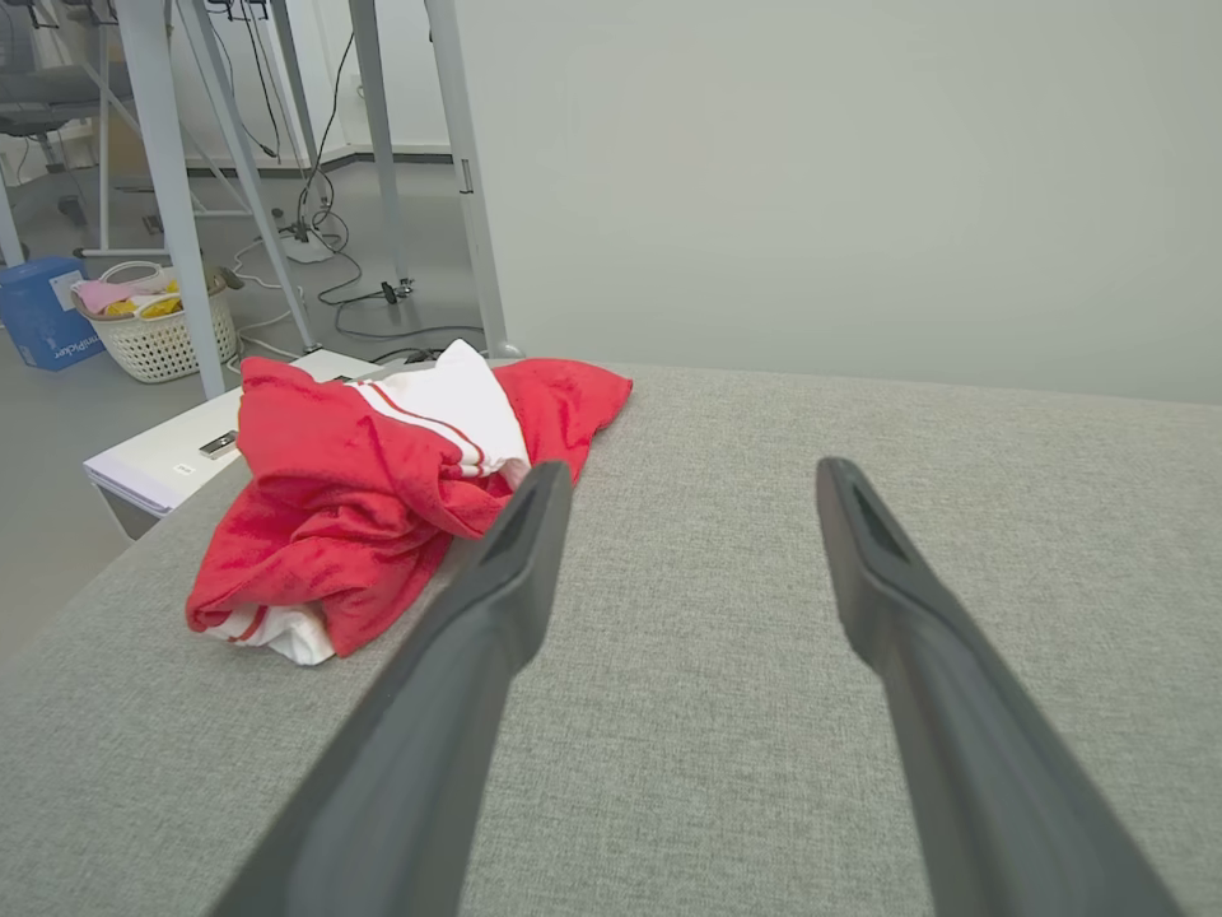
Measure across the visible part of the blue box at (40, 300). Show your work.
Real size: about 20.7 cm
Edges: (28, 261), (62, 366)
Size in pixels = sqrt((62 - 28)^2 + (366 - 261)^2) = 110 px
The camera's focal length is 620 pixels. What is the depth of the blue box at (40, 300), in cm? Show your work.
Distance = focal length * real size / size in pixels = 620 * 20.7 / 110 = 116.7 cm
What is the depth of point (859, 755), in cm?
21.2
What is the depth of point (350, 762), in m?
0.059
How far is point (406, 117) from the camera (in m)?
2.524
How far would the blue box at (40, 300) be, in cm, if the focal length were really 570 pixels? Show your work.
Distance = focal length * real size / size in pixels = 570 * 20.7 / 110 = 107.3 cm
